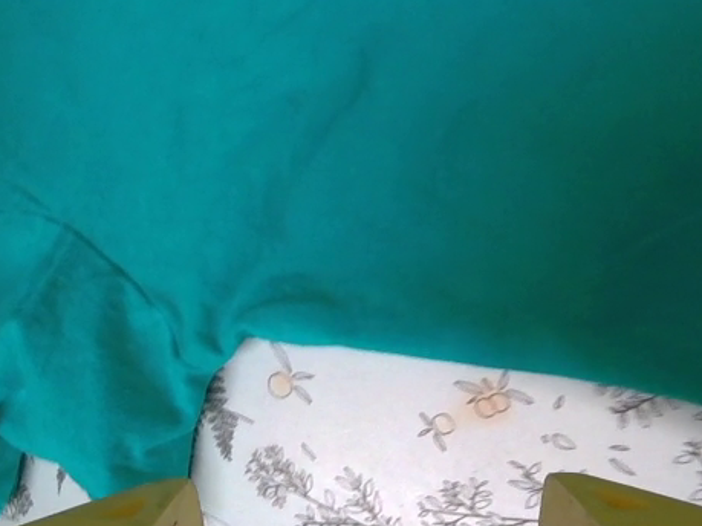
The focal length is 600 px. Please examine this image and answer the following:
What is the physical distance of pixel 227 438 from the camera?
0.191 metres

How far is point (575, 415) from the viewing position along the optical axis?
141mm

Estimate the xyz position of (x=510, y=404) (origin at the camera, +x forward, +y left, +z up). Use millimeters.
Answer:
(149, -40, -36)

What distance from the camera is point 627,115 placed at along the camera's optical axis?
0.135 meters

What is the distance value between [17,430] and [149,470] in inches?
2.27

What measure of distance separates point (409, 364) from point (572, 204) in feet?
0.195

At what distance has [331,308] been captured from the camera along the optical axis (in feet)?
0.545

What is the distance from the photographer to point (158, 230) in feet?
0.636

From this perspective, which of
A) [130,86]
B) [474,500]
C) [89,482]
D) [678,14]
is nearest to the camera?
[678,14]

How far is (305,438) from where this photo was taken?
0.177 metres

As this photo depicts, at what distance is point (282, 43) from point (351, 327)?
0.086m

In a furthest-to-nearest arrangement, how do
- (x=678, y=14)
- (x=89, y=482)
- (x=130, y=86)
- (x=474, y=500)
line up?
(x=130, y=86) → (x=89, y=482) → (x=474, y=500) → (x=678, y=14)

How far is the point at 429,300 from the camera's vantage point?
0.510ft

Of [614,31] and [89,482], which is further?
[89,482]

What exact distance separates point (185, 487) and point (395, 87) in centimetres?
11.5

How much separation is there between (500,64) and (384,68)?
32 millimetres

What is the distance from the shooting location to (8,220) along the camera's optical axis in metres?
0.231

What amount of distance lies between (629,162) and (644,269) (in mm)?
25

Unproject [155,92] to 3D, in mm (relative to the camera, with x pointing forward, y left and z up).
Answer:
(199, 65, 56)

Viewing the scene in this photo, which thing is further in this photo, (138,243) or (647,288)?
(138,243)

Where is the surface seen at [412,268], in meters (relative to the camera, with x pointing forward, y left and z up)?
(0.158, -0.016, -0.001)

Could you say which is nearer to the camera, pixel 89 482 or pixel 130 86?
pixel 89 482

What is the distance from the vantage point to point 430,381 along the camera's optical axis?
15.9 centimetres
